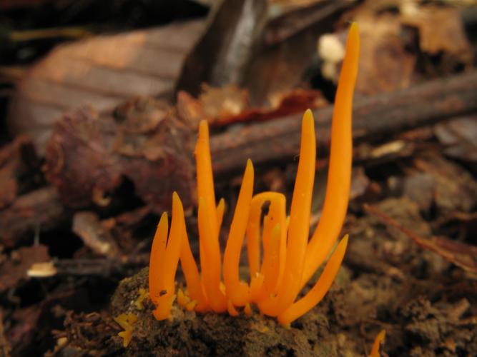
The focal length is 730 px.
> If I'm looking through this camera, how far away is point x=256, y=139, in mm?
About 180mm.
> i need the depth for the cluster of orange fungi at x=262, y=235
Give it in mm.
About 140mm.
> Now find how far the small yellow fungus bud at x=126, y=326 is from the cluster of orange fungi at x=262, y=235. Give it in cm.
About 3cm.
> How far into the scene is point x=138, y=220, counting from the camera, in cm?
About 17cm.
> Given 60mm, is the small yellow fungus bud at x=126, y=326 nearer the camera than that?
No.
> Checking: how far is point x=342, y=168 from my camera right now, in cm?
About 14cm.
